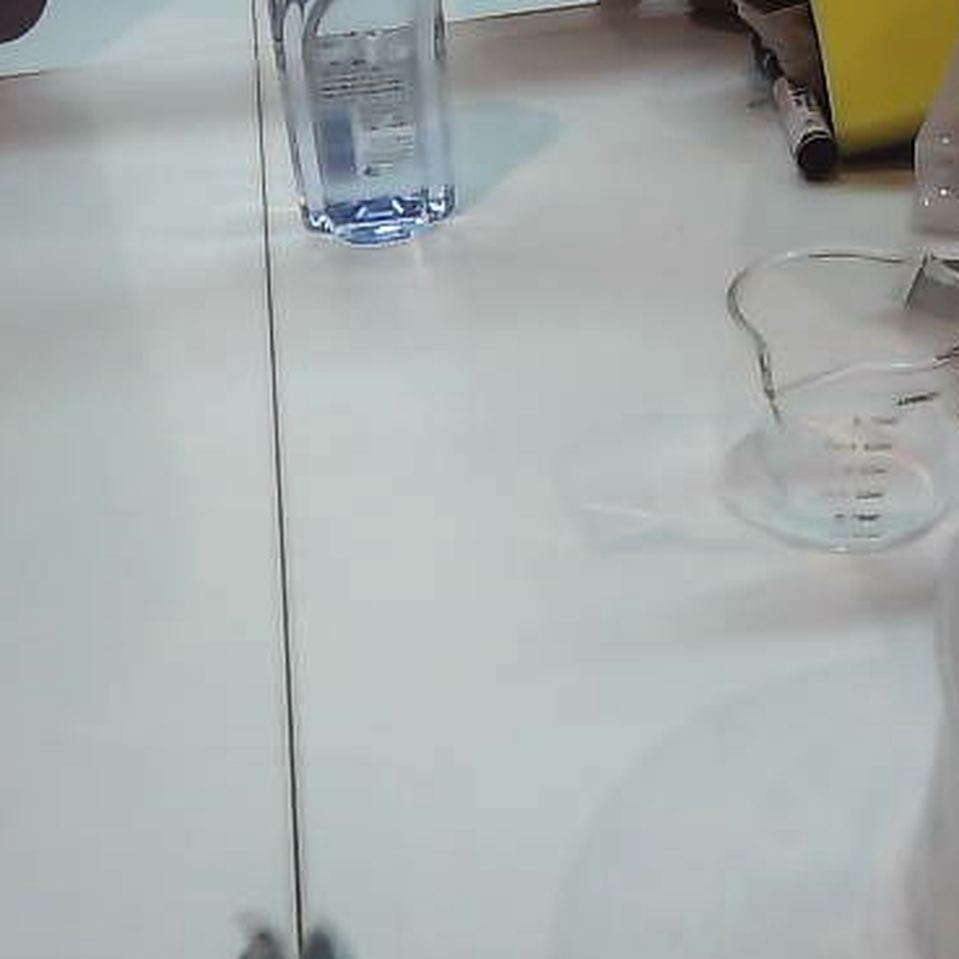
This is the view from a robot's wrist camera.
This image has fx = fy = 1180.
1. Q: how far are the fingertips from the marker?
Estimated at 44.7 centimeters.
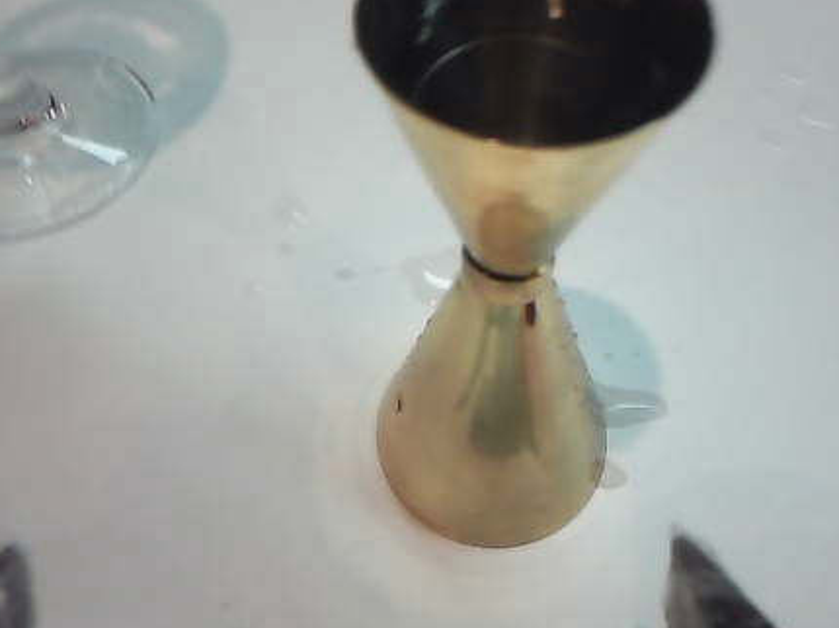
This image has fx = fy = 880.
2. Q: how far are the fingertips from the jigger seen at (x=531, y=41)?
Estimated at 6.8 centimeters.
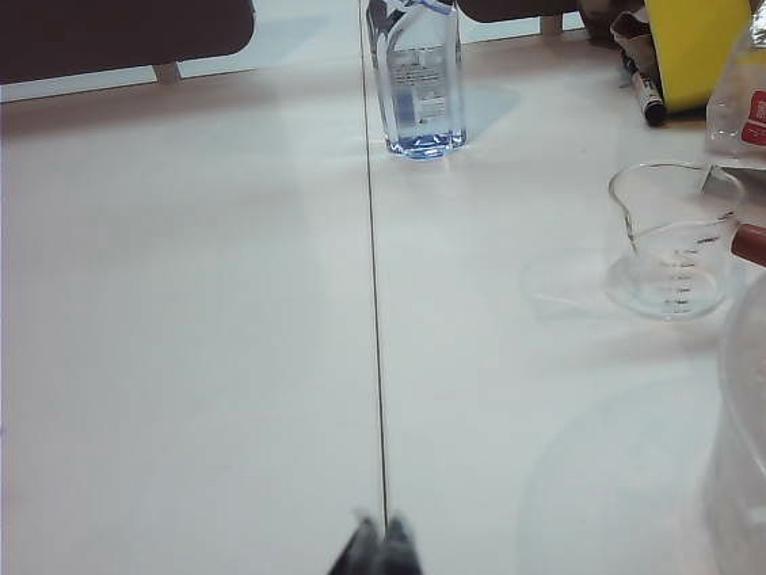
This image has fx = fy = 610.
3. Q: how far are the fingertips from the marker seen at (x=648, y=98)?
Estimated at 44.5 centimeters.
